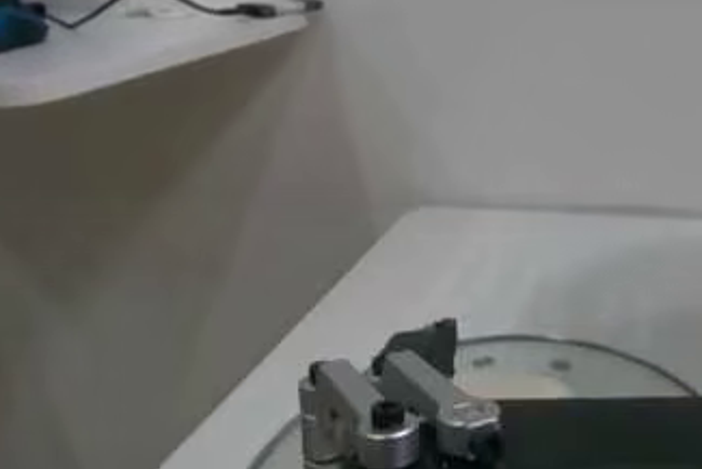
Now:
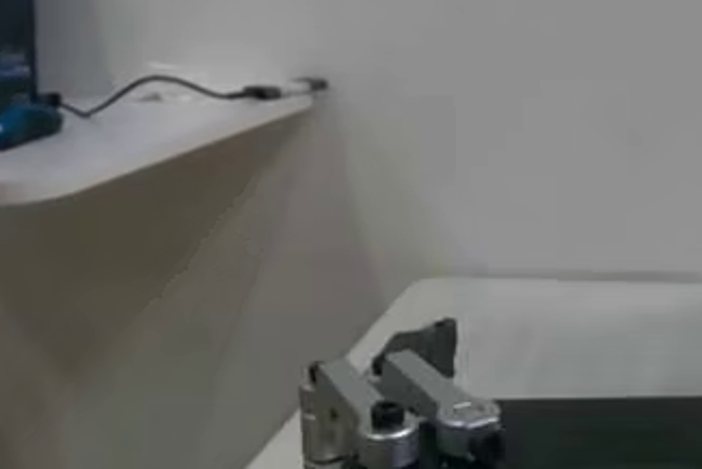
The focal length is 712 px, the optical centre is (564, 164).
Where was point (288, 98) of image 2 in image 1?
[282, 17]
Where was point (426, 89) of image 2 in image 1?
[425, 13]
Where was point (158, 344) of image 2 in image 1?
[148, 267]
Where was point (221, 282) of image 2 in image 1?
[212, 205]
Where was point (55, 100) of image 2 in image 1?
[38, 10]
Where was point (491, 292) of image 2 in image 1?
[486, 222]
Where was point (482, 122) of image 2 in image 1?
[482, 48]
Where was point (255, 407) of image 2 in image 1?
[247, 331]
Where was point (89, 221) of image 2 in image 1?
[76, 141]
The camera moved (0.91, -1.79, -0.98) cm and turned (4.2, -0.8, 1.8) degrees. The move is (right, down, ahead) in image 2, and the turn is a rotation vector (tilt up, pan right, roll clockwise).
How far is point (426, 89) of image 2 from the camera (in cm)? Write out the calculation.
Same point in image 1: (425, 13)
Lens distortion: small
Without the rotation = (425, 13) rotated by (-4.2, 0.8, -1.8) degrees = (433, 71)
Disparity in y = 71 - 89 = -18 px
Pixels from centre = 71 - 164 = -93 px
Depth = (focal length * move down - pixels from centre * move ahead) / disparity = (712 * (-1.79) - (-93) * (-0.98)) / (-18) = (-1274.48 - 91.14) / (-18) = -1365.62 / (-18) = 75.9 cm
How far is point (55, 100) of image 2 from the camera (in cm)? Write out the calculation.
Same point in image 1: (38, 10)
Lens distortion: too large to triangulate
Depth by eye: about 70.2 cm
